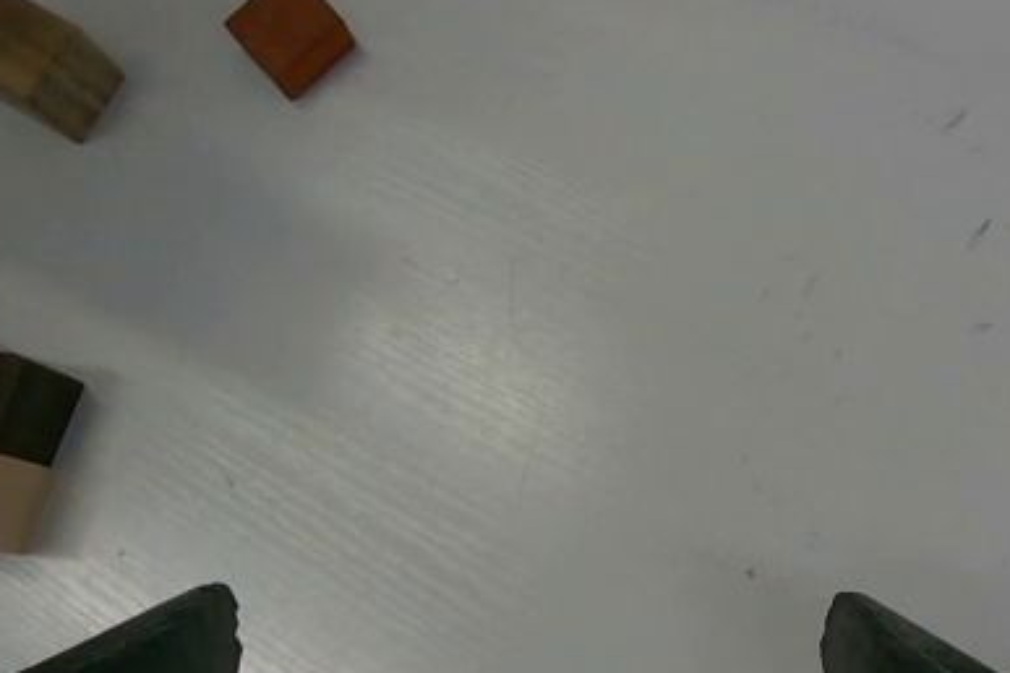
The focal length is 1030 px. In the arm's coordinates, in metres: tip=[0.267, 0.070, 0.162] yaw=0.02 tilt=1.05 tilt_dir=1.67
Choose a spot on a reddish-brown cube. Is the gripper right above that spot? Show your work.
Reddish-brown cube: pixel (290, 32)
Where the gripper would land: (624, 636)
Offset right in the image: about -0.104 m
Offset up in the image: about 0.192 m
Image right, in the arm's axes = (cos(yaw), sin(yaw)) = (cos(0.02), sin(0.02)) = (1.000, 0.020)
Image up, in the arm's axes = (-sin(yaw), cos(yaw)) = (-0.020, 1.000)
Move = offset right * image right + offset up * image up = -0.104 * (1.000, 0.020) + 0.192 * (-0.020, 1.000) = (-0.108, 0.190) m
Target = tip + move = (0.267, 0.070) + (-0.108, 0.190) = (0.159, 0.260) m
Distance to move = sqrt((-0.108)^2 + 0.190^2) = 0.219 m
Lined up (within 0.02 m)? 0.219 >= 0.02, so no
